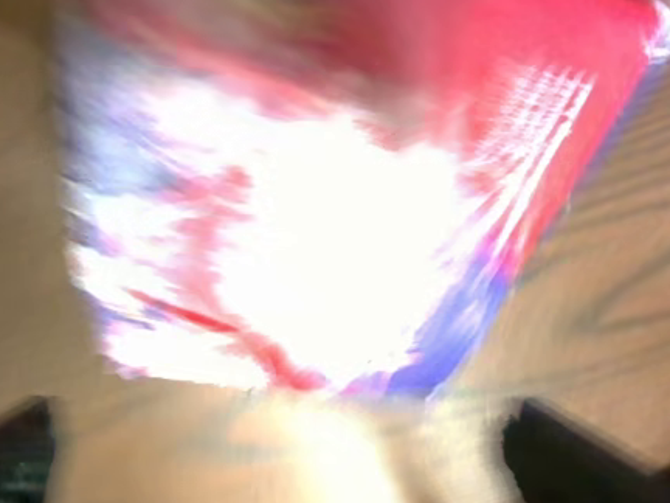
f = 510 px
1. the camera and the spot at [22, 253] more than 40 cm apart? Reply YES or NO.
NO
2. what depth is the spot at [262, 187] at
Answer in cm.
11.3 cm
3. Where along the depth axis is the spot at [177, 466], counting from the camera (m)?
0.241 m
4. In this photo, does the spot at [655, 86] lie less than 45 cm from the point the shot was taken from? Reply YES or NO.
YES
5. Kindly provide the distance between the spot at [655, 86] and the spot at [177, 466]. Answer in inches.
10.2 in
